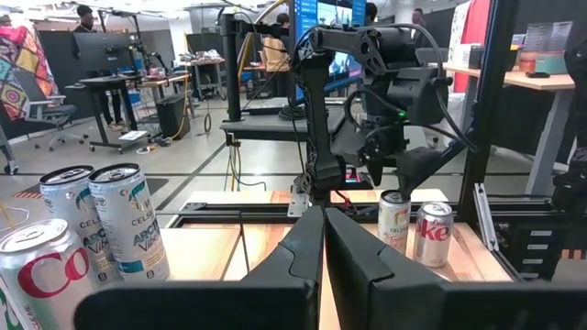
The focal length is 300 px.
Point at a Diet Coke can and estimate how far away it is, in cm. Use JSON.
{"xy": [431, 234], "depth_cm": 56.3}
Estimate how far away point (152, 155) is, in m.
3.604
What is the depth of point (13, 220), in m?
2.357
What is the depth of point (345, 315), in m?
0.077
